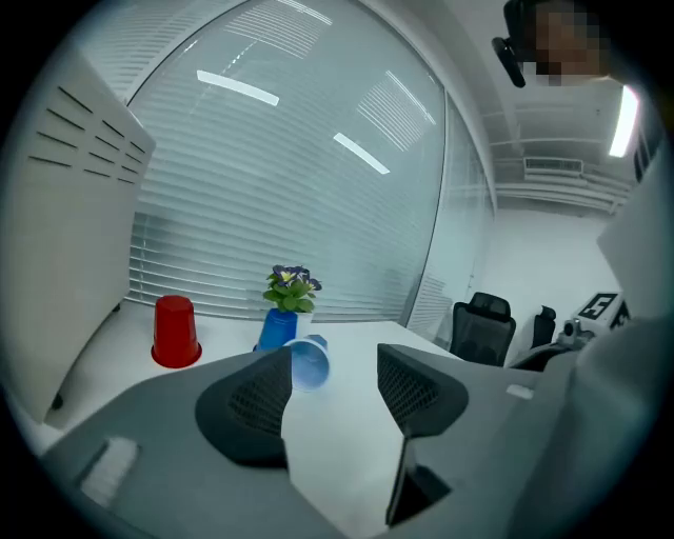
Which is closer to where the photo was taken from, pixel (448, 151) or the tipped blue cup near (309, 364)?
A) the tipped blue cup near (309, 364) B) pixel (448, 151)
A) the tipped blue cup near (309, 364)

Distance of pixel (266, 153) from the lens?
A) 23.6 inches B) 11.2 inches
B) 11.2 inches

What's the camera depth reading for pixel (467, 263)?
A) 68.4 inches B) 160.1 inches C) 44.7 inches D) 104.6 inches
C) 44.7 inches

